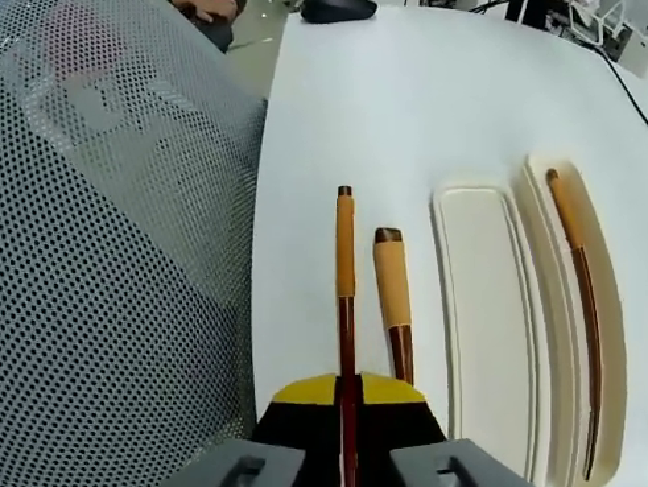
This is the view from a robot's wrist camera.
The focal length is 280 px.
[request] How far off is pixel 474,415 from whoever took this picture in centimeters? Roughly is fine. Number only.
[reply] 11
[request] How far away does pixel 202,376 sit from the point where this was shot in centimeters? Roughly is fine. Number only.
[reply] 13
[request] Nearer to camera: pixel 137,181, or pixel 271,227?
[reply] pixel 137,181
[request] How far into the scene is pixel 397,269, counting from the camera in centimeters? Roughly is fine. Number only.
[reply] 15
